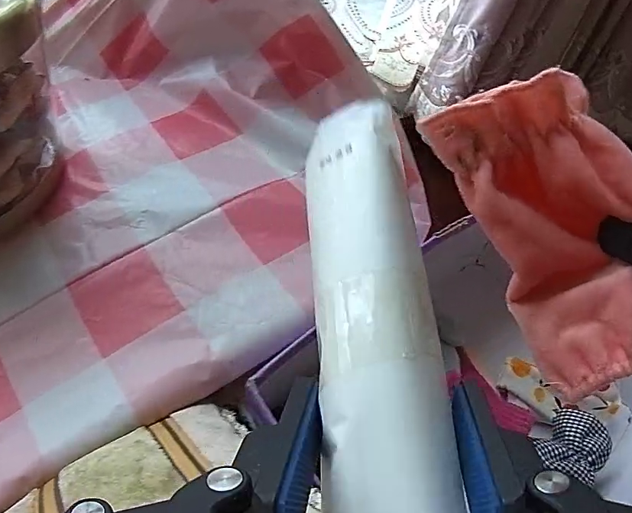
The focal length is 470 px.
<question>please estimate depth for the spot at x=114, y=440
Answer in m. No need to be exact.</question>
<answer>The spot at x=114, y=440 sits about 0.20 m away.</answer>
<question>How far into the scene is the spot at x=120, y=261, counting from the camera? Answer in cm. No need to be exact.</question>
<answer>It's about 27 cm away.</answer>
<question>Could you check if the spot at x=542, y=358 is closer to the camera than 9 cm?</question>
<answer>No.</answer>
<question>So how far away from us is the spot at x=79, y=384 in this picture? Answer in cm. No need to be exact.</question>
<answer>The camera is 22 cm from the spot at x=79, y=384.</answer>
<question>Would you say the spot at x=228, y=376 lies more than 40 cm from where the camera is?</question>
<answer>No.</answer>
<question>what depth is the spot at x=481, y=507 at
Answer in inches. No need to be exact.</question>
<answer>It's 3 in away.</answer>
